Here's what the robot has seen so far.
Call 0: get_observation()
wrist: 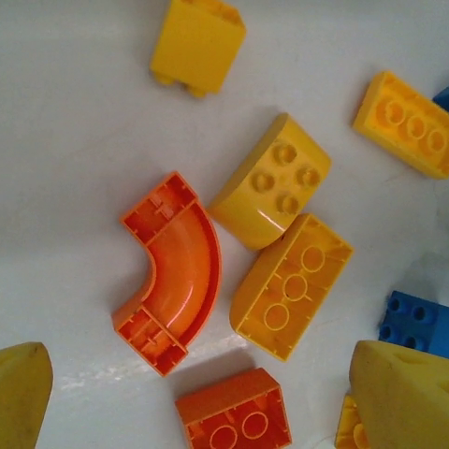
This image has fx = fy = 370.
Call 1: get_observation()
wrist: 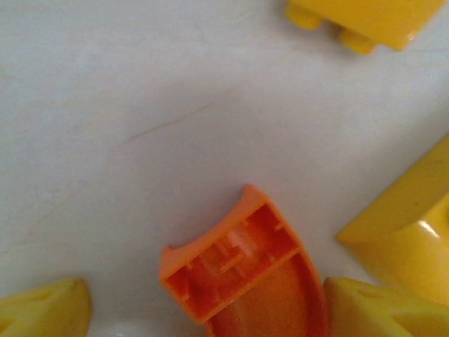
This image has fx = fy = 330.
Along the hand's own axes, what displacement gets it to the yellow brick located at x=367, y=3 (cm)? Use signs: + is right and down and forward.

(+3.6, -7.5, +1.2)

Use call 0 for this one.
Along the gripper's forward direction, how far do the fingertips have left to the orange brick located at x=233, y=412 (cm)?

4.8

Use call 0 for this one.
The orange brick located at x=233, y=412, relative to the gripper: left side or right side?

right

